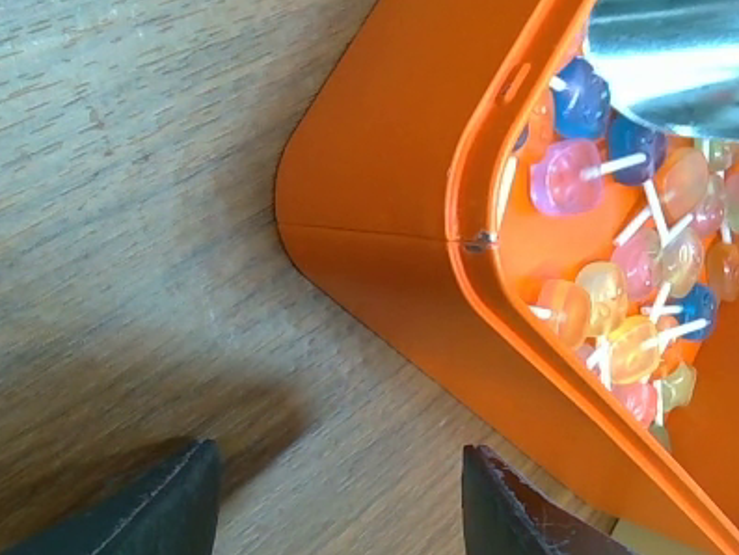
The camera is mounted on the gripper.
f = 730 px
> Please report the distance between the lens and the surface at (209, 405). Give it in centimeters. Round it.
15 cm from the camera.
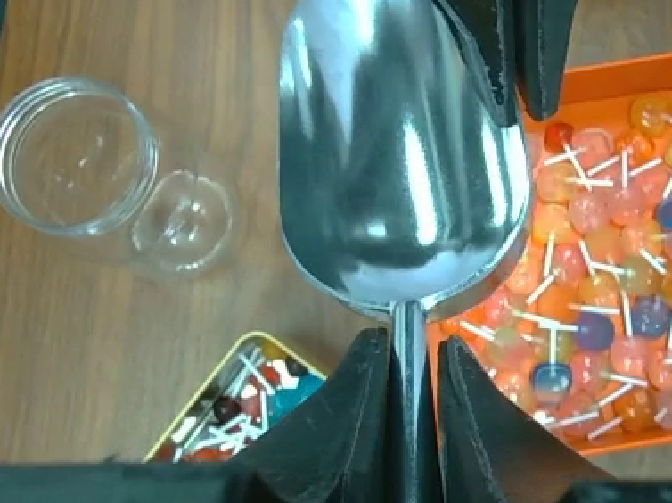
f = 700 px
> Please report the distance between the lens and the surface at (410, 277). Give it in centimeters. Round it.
15 cm from the camera.
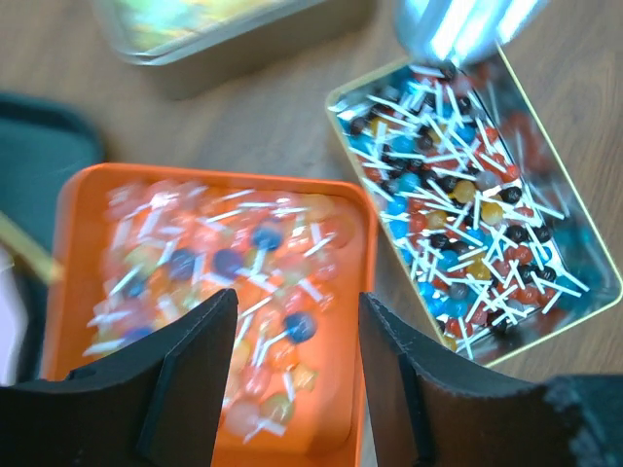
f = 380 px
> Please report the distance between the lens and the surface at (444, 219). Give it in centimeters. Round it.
26 cm from the camera.
